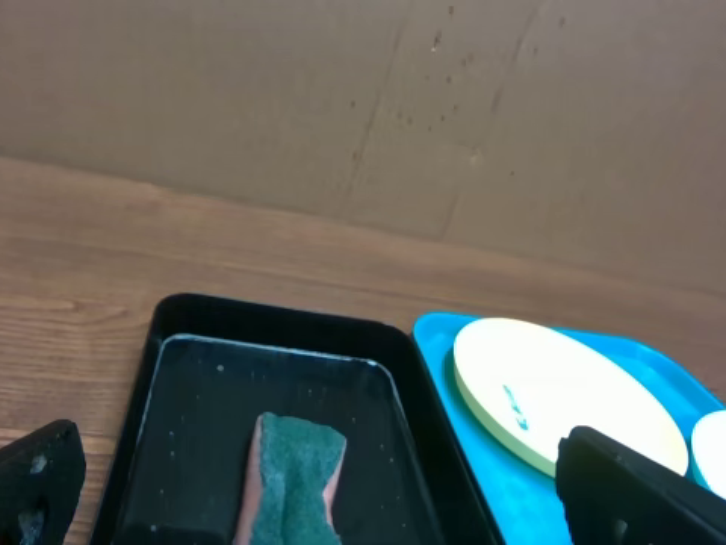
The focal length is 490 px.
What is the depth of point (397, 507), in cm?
28.1
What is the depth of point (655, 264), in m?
0.747
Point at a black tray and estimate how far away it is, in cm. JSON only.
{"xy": [241, 358], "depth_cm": 34.9}
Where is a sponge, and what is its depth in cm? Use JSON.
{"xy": [295, 460], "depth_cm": 26.3}
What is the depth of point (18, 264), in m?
0.387
